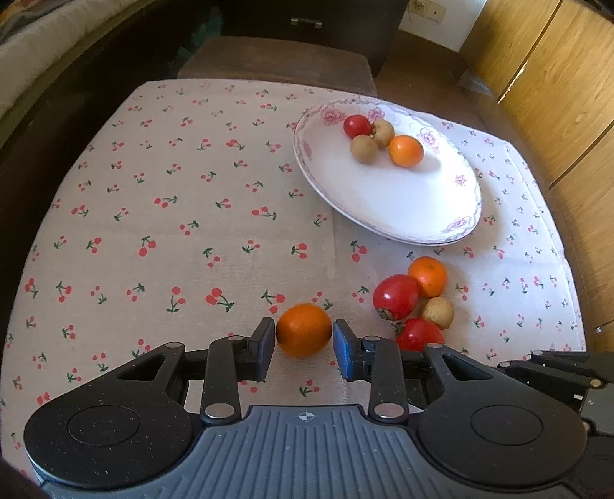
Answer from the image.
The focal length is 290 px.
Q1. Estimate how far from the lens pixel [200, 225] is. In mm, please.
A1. Pixel [200, 225] sits about 208 mm away.

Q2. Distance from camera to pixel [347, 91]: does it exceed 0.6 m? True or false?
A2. False

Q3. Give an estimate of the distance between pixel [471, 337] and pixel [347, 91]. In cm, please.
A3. 33.1 cm

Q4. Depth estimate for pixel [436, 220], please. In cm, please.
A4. The depth is 24.4 cm.

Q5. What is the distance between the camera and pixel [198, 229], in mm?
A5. About 206 mm.

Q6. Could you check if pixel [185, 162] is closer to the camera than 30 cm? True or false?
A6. True

